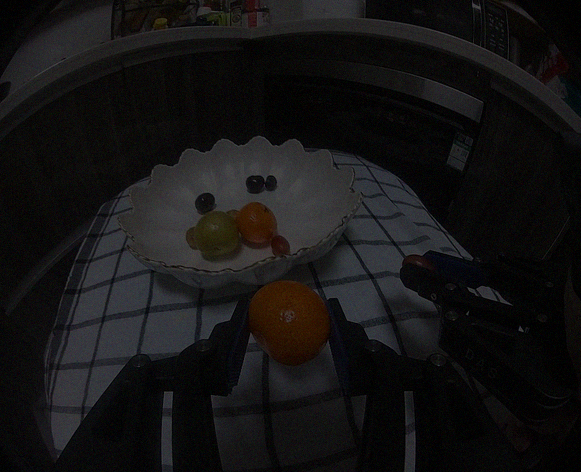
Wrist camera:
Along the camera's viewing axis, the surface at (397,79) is 34 cm out.
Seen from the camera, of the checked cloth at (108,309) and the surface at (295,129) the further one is the surface at (295,129).
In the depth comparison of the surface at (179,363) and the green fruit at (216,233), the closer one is the surface at (179,363).
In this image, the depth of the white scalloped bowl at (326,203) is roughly 28 cm.
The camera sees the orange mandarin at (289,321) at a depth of 9 cm.
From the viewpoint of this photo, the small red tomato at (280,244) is 23 cm away.
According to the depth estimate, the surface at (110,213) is 30 cm from the camera.
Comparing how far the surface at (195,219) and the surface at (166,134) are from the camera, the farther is the surface at (166,134).
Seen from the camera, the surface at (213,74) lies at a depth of 45 cm.
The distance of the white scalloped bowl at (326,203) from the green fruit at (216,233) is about 15 cm.
